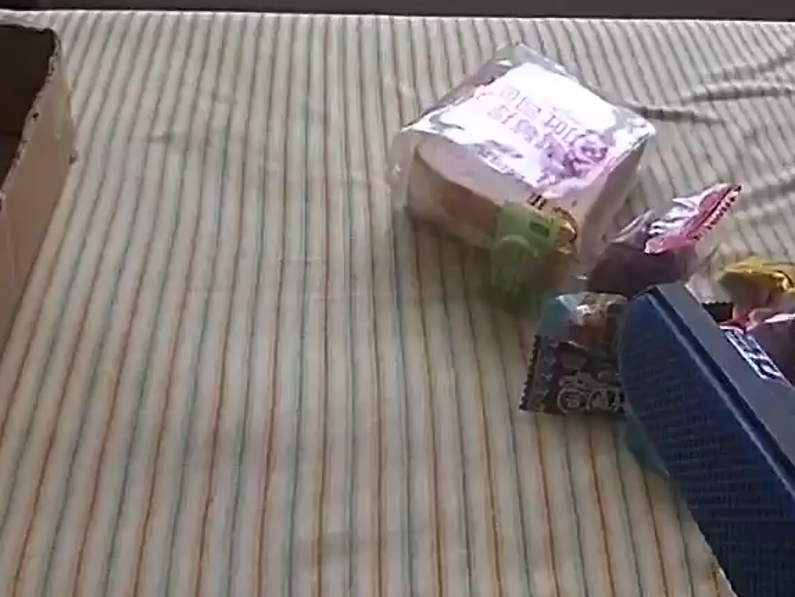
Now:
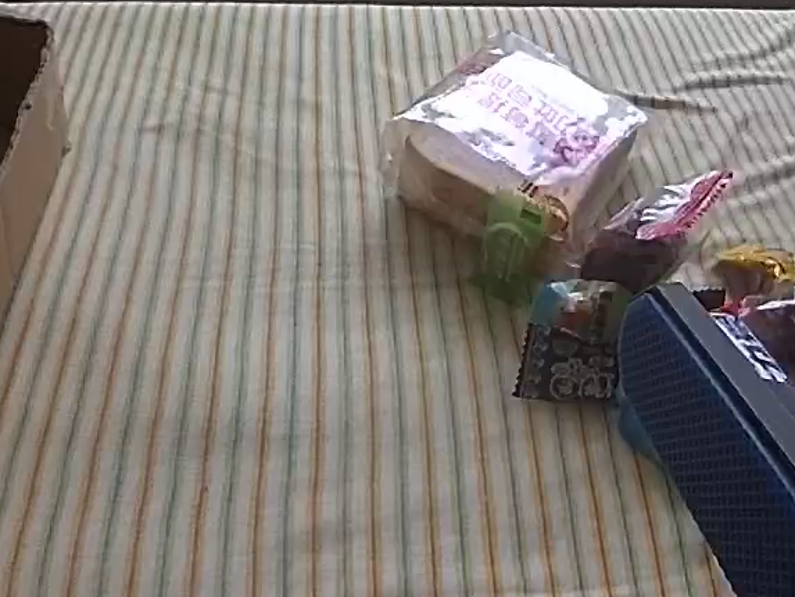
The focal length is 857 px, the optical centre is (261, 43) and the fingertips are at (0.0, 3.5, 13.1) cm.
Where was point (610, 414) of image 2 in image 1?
[617, 428]
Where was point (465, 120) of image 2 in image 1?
[474, 131]
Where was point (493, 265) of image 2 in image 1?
[501, 278]
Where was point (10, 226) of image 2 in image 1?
[17, 236]
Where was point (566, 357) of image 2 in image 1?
[574, 371]
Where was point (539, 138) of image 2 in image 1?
[547, 150]
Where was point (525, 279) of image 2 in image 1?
[533, 292]
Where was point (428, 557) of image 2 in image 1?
[433, 571]
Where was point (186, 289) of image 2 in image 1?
[193, 300]
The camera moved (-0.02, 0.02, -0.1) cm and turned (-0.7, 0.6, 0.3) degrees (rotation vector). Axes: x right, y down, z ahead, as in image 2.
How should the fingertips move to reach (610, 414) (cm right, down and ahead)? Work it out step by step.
Same point in image 1: (617, 428)
Lens distortion: too large to triangulate
Depth ≈ 26.9 cm
Right of the camera ≈ 12.5 cm
Down from the camera ≈ 13.4 cm
Offset = (right, down, depth) - fingertips = (12.5, 13.4, 26.9) - (0.0, 3.5, 13.1) = (12.5, 9.9, 13.8) cm
Between the fingers? no
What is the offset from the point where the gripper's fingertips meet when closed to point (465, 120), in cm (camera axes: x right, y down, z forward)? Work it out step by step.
Same point in image 1: (474, 131)
Lens distortion: small
Without the rotation = (474, 131) rotated by (0.7, -0.6, -0.3) degrees = (465, 119)
Disparity in y = 119 - 120 = -1 px, too small to triangulate
Depth ≈ 34.2 cm
Right of the camera ≈ 8.3 cm
Down from the camera ≈ 3.1 cm
Offset = (right, down, depth) - fingertips = (8.3, 3.1, 34.2) - (0.0, 3.5, 13.1) = (8.3, -0.4, 21.1) cm
Between the fingers? no
